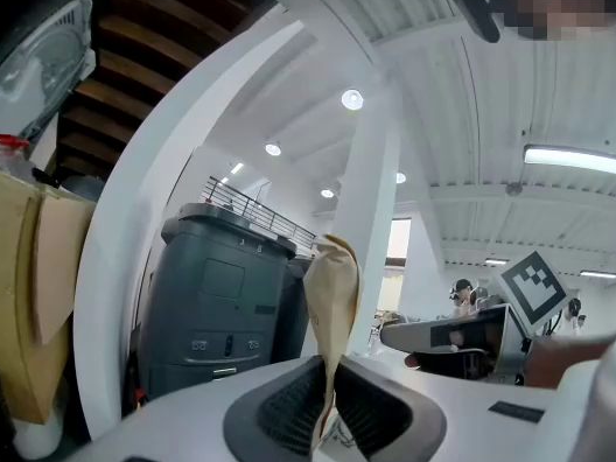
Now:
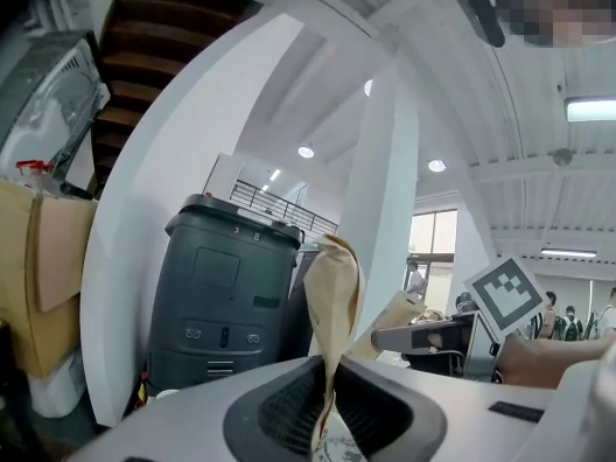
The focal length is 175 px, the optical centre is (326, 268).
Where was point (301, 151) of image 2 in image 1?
[268, 148]
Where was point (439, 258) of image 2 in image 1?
[391, 262]
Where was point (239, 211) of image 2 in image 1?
[246, 224]
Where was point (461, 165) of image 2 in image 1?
[422, 183]
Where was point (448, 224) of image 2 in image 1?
[402, 231]
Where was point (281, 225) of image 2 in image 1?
[282, 239]
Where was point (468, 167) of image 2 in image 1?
[429, 187]
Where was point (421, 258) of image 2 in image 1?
hidden
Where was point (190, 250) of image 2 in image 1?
[196, 260]
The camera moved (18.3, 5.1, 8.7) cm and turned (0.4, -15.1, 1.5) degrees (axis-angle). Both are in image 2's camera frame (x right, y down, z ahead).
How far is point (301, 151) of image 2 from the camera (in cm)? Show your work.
Match in image 1: (268, 148)
Lens distortion: too large to triangulate
Depth by eye ≈ 490.5 cm
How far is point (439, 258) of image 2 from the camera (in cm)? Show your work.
Match in image 1: (391, 262)
Lens distortion: too large to triangulate
Depth by eye ≈ 511.8 cm
